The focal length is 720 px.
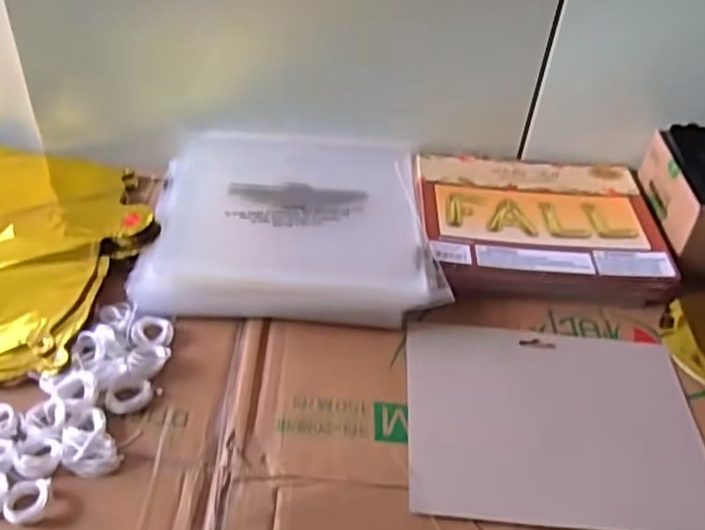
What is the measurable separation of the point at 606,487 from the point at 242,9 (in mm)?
561

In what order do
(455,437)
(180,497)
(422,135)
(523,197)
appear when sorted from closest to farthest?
(180,497) < (455,437) < (523,197) < (422,135)

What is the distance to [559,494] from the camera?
0.442m

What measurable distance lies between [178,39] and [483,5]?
0.315m

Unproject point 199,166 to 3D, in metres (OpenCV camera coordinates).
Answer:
(-0.140, -0.090, 0.655)

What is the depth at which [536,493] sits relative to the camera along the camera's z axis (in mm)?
441

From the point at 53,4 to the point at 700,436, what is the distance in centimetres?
62.1

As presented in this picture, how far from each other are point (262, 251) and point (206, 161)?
5.83 inches

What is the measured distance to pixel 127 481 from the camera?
0.427m

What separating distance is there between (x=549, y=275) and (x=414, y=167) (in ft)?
0.563

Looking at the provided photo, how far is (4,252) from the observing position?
570 mm

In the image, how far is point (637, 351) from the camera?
55.2 centimetres

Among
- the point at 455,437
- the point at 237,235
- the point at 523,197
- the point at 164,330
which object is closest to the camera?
the point at 455,437

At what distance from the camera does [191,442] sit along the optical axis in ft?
1.491

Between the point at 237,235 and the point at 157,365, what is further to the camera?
the point at 237,235

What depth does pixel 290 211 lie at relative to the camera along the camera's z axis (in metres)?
0.611

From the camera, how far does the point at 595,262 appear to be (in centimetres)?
58.5

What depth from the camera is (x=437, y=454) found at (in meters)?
0.457

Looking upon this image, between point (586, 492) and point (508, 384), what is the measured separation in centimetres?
9.2

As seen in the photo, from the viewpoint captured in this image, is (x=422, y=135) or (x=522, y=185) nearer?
(x=522, y=185)

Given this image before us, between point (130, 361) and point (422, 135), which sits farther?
point (422, 135)

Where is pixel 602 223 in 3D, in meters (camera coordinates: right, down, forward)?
(0.211, -0.034, 0.626)

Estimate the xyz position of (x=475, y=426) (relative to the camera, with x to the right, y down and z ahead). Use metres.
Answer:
(0.081, 0.107, 0.478)
